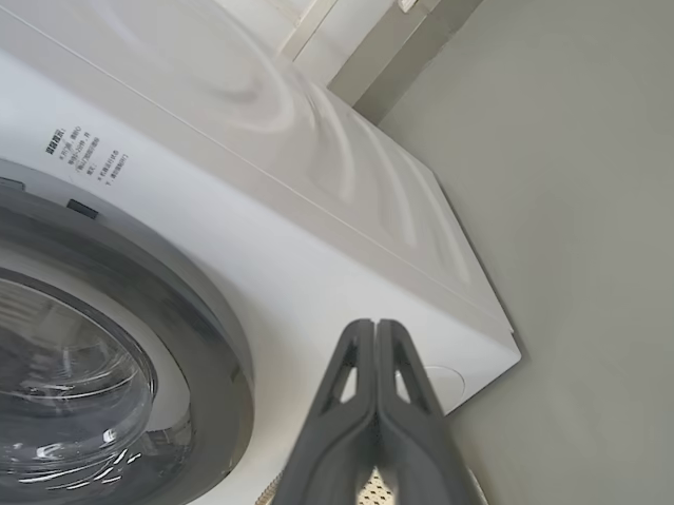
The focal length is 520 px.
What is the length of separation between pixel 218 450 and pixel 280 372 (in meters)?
0.089

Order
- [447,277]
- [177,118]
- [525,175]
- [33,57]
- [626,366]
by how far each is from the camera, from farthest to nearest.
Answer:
1. [525,175]
2. [447,277]
3. [626,366]
4. [177,118]
5. [33,57]

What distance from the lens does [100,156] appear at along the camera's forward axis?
34.5cm

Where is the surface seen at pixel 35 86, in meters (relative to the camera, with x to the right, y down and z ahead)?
(-0.182, -0.101, 0.315)

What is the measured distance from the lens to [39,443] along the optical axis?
0.551 m

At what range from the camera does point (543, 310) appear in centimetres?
54.9

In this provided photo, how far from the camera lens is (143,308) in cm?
37.6

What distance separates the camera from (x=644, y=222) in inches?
19.39

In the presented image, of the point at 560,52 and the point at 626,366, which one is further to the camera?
the point at 560,52

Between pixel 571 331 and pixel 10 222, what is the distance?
1.590ft

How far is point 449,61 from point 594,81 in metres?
0.388

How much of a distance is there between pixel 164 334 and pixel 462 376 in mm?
296

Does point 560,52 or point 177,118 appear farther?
point 560,52

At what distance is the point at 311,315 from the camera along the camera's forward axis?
447 mm

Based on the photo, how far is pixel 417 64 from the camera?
1.010 metres

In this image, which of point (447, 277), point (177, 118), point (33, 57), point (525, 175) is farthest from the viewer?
point (525, 175)

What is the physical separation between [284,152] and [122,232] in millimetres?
165

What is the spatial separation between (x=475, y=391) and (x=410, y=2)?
2.636 ft

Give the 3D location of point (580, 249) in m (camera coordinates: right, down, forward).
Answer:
(0.265, -0.003, 0.545)

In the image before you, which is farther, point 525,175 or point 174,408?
point 525,175

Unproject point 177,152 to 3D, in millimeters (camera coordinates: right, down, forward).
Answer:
(-108, -68, 355)

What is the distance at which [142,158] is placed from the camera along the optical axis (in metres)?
0.348

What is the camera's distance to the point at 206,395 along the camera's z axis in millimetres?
434
